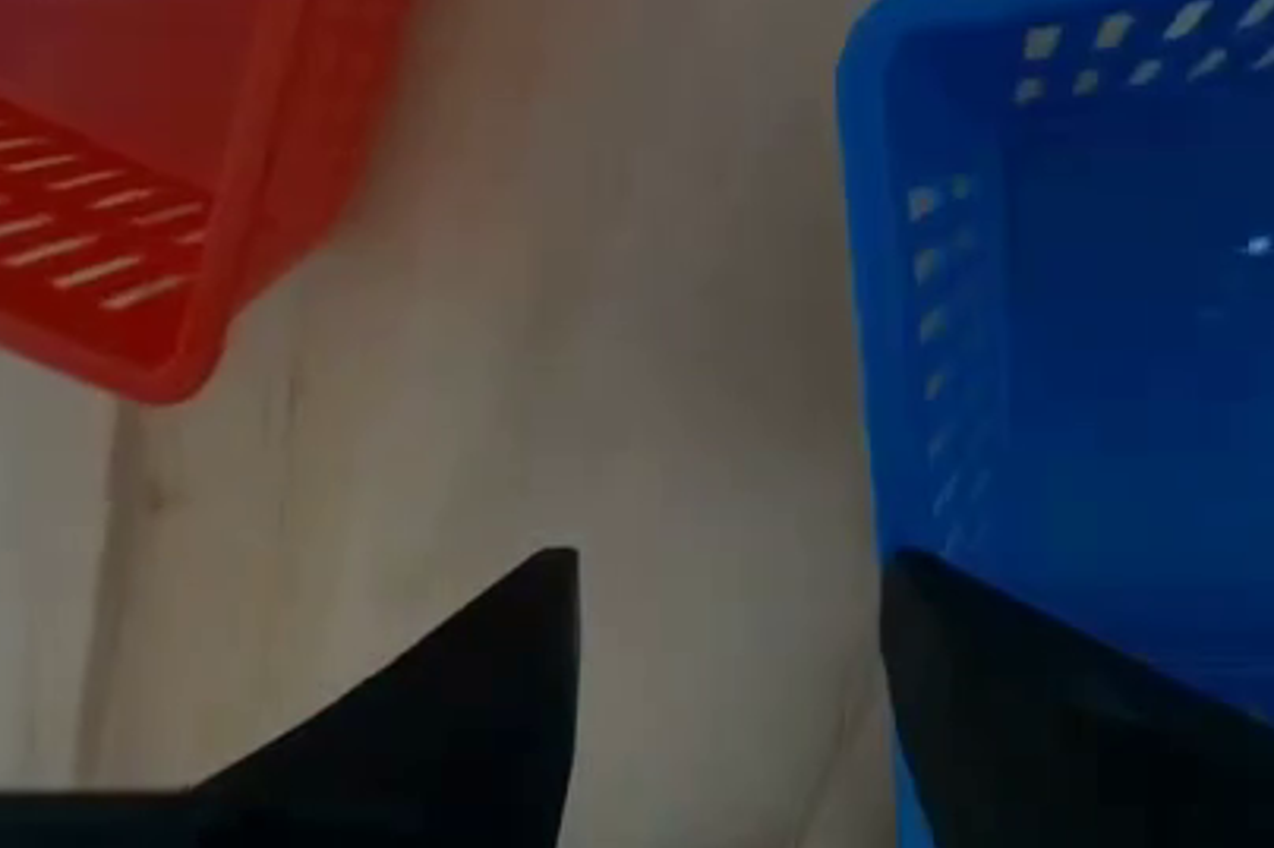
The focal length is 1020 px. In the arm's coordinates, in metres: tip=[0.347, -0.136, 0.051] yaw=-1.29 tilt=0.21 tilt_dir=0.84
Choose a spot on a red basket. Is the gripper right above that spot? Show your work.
Red basket: at (17, 61)
Going straight down, the gripper lands at: (755, 455)
Error right in the image ≈ -0.128 m
Error up in the image ≈ 0.070 m
Image right, in the arm's axes = (cos(yaw), sin(yaw)) = (cos(-1.29), sin(-1.29)) = (0.277, -0.961)
Image up, in the arm's axes = (-sin(yaw), cos(yaw)) = (0.961, 0.277)
Move = error right × image right + error up × image up = -0.128 × (0.277, -0.961) + 0.070 × (0.961, 0.277) = (0.032, 0.142) m
Target = tip + move = (0.347, -0.136) + (0.032, 0.142) = (0.379, 0.006) m
Length of the move = √(0.032² + 0.142²) = 0.146 m
Lined up (within 0.02 m)? 0.146 ≥ 0.02, so no
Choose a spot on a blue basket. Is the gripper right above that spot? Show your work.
Blue basket: at (1250, 149)
Going straight down, the gripper lands at: (755, 455)
Error right in the image ≈ 0.078 m
Error up in the image ≈ 0.053 m
Image right, in the arm's axes = (cos(yaw), sin(yaw)) = (cos(-1.29), sin(-1.29)) = (0.277, -0.961)
Image up, in the arm's axes = (-sin(yaw), cos(yaw)) = (0.961, 0.277)
Move = error right × image right + error up × image up = 0.078 × (0.277, -0.961) + 0.053 × (0.961, 0.277) = (0.073, -0.060) m
Target = tip + move = (0.347, -0.136) + (0.073, -0.060) = (0.420, -0.196) m
Length of the move = √(0.073² + (-0.060)²) = 0.094 m
Lined up (within 0.02 m)? 0.094 ≥ 0.02, so no
